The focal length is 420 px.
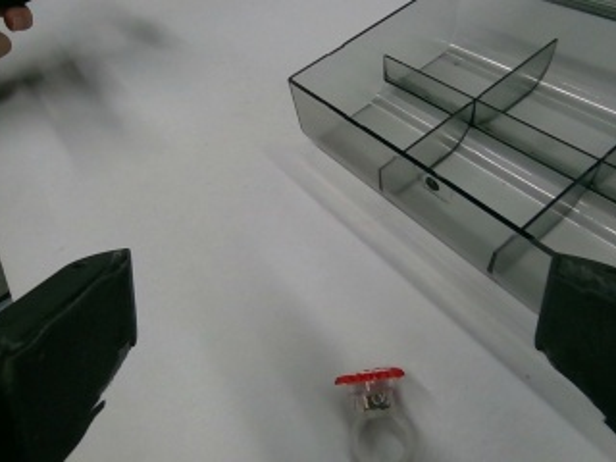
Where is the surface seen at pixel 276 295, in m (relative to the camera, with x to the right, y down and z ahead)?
(-0.014, 0.028, 0.184)

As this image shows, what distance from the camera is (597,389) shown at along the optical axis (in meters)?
0.075

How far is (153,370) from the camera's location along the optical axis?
6.87 inches

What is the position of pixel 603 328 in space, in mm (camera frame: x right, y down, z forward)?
(50, 17, 73)

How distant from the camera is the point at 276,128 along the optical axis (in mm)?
249

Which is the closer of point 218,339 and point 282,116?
point 218,339

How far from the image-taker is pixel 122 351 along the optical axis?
78 millimetres

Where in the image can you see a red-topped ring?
[370, 385]

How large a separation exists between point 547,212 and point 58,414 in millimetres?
163

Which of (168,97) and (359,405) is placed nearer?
(359,405)

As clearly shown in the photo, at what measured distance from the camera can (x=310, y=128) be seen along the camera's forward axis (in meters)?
0.217

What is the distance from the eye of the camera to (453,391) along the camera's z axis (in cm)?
14.9

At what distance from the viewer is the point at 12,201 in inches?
10.18

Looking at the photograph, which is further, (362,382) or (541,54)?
(541,54)

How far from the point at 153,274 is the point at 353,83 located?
0.145 meters

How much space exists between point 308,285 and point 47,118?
0.258m

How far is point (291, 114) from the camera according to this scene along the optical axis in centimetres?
25.4

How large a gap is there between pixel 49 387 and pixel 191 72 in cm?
28.7
